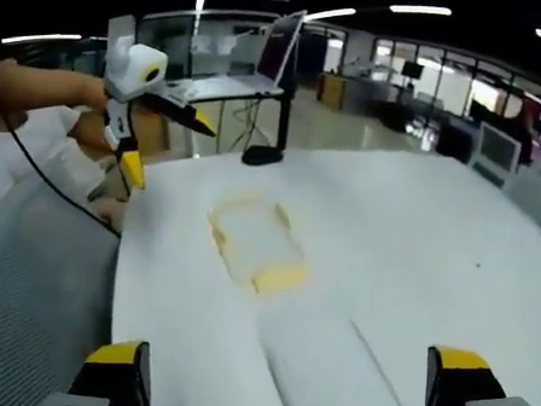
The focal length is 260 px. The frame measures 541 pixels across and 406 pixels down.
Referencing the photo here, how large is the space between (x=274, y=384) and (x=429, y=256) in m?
0.323

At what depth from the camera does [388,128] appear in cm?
426.0

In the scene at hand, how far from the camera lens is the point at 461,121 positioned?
138.66 inches

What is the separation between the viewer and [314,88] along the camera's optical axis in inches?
207.51

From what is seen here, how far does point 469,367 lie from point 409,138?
478.9cm

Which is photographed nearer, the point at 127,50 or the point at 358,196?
the point at 127,50

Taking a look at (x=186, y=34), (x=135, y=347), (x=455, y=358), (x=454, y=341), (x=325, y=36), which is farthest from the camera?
(x=325, y=36)

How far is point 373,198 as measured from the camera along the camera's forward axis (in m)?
0.503

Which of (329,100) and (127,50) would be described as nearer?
(127,50)

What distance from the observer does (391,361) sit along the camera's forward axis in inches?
8.48

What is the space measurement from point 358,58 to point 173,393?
6.060 metres

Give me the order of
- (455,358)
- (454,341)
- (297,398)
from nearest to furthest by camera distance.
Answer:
1. (455,358)
2. (297,398)
3. (454,341)

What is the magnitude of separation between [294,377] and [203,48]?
6039 millimetres

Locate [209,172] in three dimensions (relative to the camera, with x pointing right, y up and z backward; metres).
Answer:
(-0.131, 0.068, -0.541)

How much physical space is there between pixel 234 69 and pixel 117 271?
19.443 feet

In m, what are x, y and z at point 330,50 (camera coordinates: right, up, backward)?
(1.274, 3.503, -4.947)

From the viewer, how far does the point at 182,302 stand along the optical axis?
0.269m

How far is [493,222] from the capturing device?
48.7 centimetres

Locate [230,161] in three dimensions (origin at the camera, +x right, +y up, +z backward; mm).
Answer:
(-95, 99, -593)

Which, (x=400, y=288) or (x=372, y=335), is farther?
(x=400, y=288)

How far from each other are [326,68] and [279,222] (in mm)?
5737

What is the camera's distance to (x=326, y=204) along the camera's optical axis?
46.5cm

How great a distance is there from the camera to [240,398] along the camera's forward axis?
18.3 centimetres
